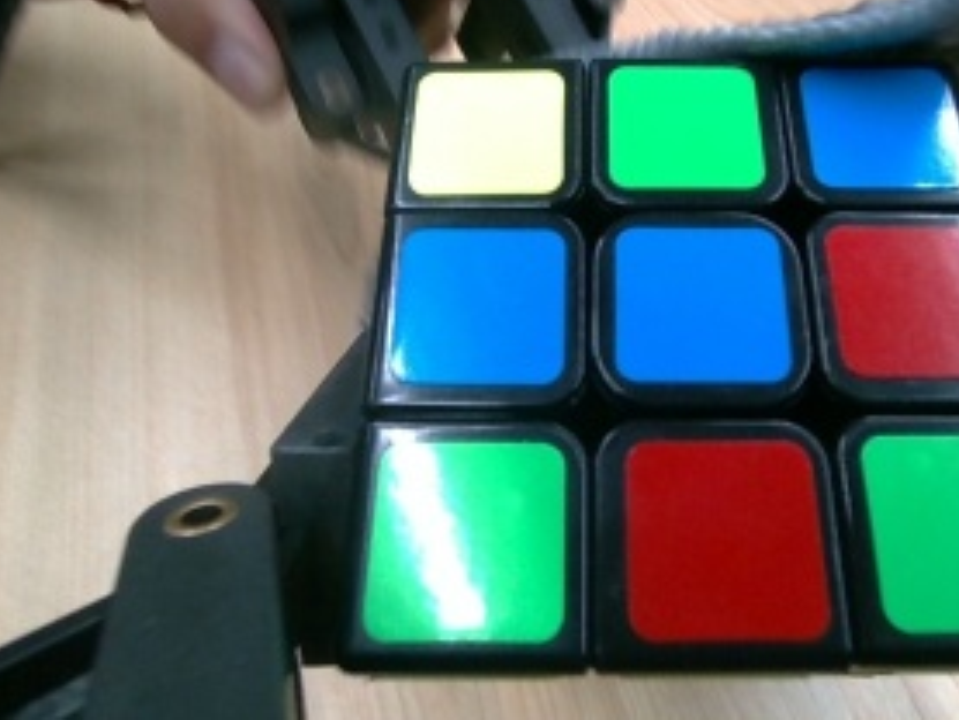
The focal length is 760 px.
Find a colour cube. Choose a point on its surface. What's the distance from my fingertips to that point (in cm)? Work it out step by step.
Where the fingertips would meet: at (653, 348), depth ≈ 11.2 cm
Colour cube: at (711, 469), depth ≈ 6.7 cm
Forward = object depth - fingertip depth = 6.7 - 11.2 = -4.5 cm
Right of the fingertips ≈ 0.2 cm
Down from the fingertips ≈ 0.8 cm
Distance = √(forward² + right² + down²) = √((-4.5)² + 0.2² + 0.8²) = 4.6 cm
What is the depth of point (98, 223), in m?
0.27
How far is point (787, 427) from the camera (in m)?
0.07
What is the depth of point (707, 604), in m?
0.06
